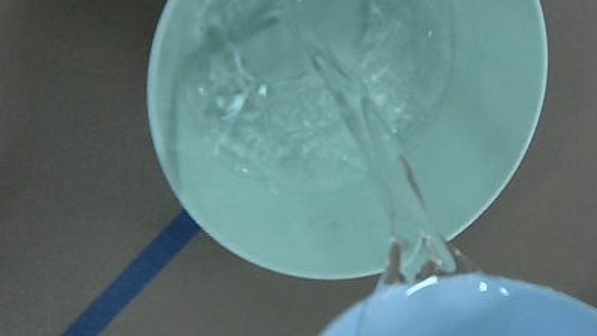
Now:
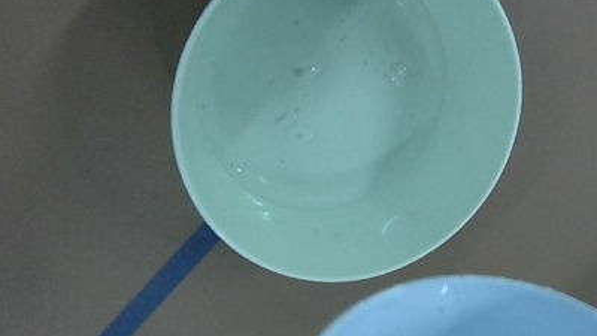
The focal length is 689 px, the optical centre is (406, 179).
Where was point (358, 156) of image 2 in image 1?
[358, 136]
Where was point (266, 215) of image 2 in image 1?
[254, 201]
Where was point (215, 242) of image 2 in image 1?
[196, 231]
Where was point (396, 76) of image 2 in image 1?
[402, 49]
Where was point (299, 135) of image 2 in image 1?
[293, 112]
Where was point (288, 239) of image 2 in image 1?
[279, 229]
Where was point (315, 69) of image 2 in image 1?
[313, 38]
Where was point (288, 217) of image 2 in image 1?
[279, 203]
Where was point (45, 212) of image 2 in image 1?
[4, 193]
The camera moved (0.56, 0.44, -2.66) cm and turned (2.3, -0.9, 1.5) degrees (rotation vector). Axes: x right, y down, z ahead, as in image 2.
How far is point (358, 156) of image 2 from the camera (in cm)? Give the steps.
Match in image 1: (358, 136)
Lens distortion: small
Without the rotation = (358, 136) rotated by (-2.3, 0.9, -1.5) degrees = (368, 165)
Disparity in x = 368 - 358 = 10 px
Pixels from centre = 368 - 406 = -38 px
Depth = (focal length * move right - pixels from centre * move ahead) / disparity = (689 * 0.56 - (-38) * (-2.66)) / 10 = (385.84 - 101.08) / 10 = 284.76 / 10 = 28.5 cm
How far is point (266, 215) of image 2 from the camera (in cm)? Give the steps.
Match in image 1: (254, 201)
Lens distortion: small
Without the rotation = (254, 201) rotated by (-2.3, 0.9, -1.5) degrees = (266, 232)
Disparity in y = 232 - 215 = 17 px
Pixels from centre = 232 - 179 = 53 px
Depth = (focal length * move down - pixels from centre * move ahead) / disparity = (689 * 0.44 - 53 * (-2.66)) / 17 = (303.16 - (-140.98)) / 17 = 444.14 / 17 = 26.1 cm
